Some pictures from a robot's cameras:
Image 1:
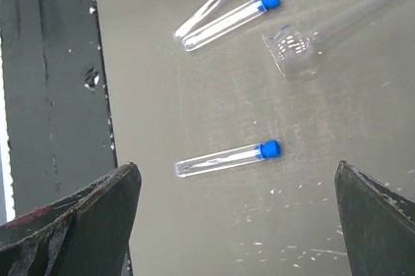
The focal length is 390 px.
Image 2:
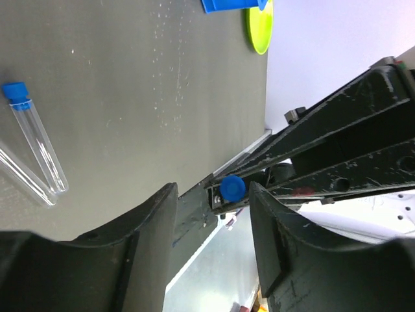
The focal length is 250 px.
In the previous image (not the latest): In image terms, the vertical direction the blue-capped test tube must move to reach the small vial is up.
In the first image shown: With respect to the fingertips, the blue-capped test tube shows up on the right side of the frame.
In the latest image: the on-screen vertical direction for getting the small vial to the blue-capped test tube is up
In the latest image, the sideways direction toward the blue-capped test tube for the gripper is left.
